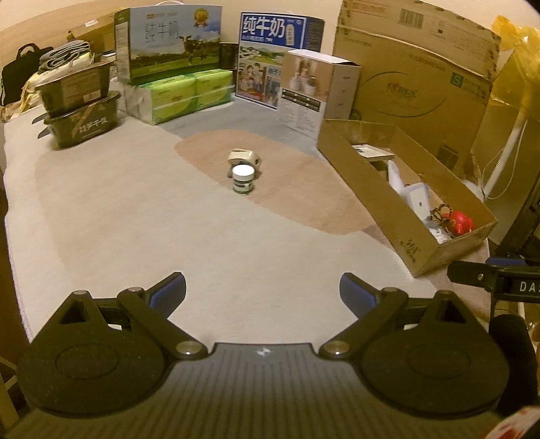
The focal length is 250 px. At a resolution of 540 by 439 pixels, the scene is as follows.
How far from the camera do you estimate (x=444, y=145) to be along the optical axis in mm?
462

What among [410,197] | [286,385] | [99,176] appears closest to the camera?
[286,385]

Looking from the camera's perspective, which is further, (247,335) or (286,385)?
(247,335)

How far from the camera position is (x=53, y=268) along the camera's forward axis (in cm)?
22.9

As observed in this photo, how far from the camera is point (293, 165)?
44.6 cm

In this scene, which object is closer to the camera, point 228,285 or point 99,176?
point 228,285

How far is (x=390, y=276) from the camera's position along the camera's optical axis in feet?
0.933

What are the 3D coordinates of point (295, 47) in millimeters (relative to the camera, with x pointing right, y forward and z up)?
(78, 526, 415)

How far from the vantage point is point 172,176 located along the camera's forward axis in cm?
38.8

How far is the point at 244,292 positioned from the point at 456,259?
334 millimetres

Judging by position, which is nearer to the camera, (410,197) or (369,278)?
(369,278)

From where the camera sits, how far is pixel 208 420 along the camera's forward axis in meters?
0.037

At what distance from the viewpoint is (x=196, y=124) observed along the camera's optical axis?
542mm

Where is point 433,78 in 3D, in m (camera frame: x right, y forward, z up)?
(0.373, 0.401, 0.298)

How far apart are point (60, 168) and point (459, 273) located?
0.634 m

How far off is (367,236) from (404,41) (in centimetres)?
45.4

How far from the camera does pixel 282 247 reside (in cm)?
30.5

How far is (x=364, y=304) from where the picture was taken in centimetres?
10.0

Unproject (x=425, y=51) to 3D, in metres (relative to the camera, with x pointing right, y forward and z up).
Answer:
(0.351, 0.378, 0.356)

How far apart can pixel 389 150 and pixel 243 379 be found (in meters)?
0.622

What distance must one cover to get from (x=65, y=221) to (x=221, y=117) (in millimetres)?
433

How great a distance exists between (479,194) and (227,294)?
2.151 feet

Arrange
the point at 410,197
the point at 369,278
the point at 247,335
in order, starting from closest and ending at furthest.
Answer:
the point at 247,335 → the point at 369,278 → the point at 410,197
